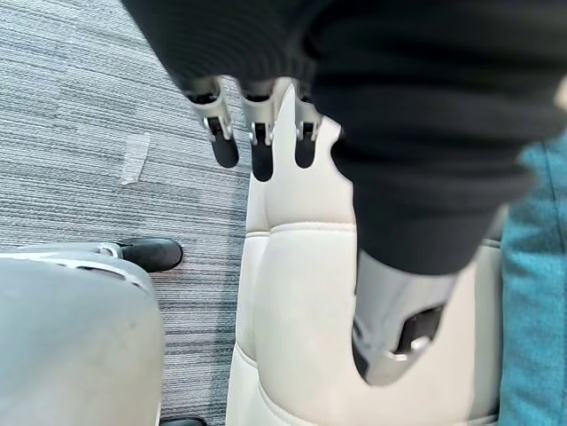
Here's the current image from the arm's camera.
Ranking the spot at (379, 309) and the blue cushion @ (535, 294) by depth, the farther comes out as the blue cushion @ (535, 294).
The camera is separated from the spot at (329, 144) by 0.29m.
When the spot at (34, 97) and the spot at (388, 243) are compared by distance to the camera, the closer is the spot at (388, 243).
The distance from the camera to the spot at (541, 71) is 0.05m.
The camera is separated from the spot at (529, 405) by 0.25m.
